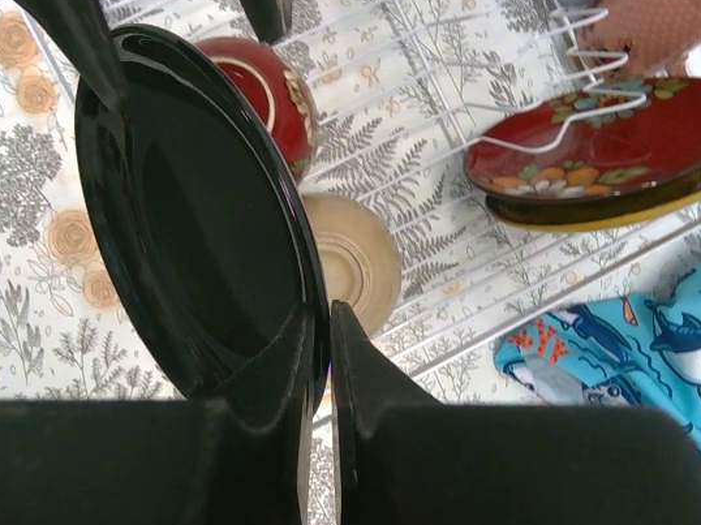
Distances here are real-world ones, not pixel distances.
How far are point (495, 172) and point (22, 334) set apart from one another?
1.139 ft

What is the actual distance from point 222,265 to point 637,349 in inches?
13.50

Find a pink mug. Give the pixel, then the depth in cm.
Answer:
(674, 1), 29.8 cm

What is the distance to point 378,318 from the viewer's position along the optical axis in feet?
1.05

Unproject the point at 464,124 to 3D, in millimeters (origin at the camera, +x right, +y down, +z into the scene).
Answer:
(86, -105, 389)

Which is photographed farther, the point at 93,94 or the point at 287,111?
the point at 287,111

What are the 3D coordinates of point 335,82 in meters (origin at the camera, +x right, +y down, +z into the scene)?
(-0.011, -0.134, 0.376)

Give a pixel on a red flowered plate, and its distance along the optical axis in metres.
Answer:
[609,151], 0.316 metres

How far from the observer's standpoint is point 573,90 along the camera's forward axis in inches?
15.71

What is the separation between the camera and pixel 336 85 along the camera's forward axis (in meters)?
0.38

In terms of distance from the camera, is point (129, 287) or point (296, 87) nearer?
point (129, 287)

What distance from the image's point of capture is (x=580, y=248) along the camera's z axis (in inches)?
15.88

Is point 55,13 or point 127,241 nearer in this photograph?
point 55,13

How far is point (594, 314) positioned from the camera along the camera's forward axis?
15.65 inches

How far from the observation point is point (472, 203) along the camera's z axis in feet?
1.28

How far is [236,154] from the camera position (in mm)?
149

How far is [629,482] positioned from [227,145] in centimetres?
13.8

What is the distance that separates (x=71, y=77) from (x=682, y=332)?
1.535ft

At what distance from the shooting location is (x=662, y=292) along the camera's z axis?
412mm
